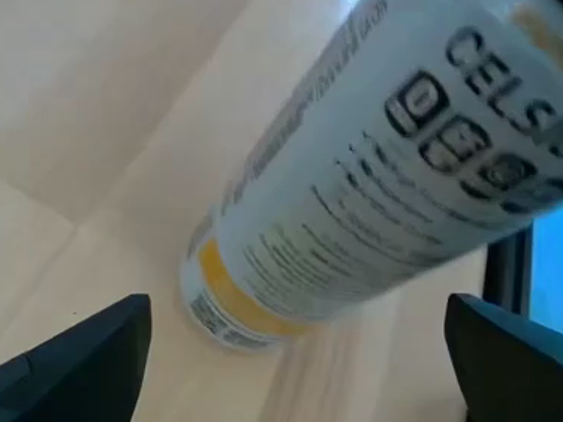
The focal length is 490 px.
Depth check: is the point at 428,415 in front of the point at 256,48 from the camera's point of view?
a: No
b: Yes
b

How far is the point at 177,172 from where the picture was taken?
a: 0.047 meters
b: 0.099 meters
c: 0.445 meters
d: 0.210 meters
d

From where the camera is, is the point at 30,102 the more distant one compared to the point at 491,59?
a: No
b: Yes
b

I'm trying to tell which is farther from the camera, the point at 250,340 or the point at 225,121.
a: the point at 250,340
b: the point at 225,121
b

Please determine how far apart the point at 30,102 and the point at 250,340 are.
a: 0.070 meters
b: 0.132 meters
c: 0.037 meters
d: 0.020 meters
b

